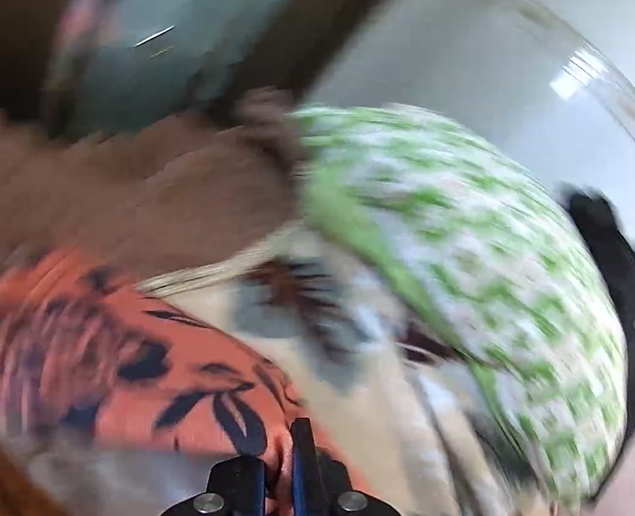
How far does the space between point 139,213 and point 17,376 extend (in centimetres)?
13.5

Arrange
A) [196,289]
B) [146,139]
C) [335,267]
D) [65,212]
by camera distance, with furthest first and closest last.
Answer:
1. [335,267]
2. [146,139]
3. [196,289]
4. [65,212]

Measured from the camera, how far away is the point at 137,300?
13.9 centimetres

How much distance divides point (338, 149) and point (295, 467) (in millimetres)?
266

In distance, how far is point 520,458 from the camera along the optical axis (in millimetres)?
340

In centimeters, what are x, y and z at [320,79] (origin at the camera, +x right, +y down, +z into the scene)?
(1.8, -43.4, 83.7)

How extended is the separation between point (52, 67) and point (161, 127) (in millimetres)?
346

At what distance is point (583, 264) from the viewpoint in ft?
1.088

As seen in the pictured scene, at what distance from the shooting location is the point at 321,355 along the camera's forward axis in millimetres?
262

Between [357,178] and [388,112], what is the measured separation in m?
0.104

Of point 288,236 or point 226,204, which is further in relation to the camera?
point 288,236

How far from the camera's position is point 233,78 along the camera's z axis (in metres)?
0.699

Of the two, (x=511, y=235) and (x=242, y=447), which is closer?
(x=242, y=447)

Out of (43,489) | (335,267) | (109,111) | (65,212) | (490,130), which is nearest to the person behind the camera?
(43,489)

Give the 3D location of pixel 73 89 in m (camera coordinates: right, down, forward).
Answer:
(-0.379, -0.301, 0.477)

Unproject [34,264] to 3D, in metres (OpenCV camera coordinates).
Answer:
(-0.138, -0.004, 0.148)

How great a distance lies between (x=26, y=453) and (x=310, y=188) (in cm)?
28.2

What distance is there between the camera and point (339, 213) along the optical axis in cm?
31.9

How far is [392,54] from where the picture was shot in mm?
804

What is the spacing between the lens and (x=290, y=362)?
0.787 feet

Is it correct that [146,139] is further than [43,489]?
Yes

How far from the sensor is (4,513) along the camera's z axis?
7.6 cm

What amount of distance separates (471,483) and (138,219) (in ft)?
1.125
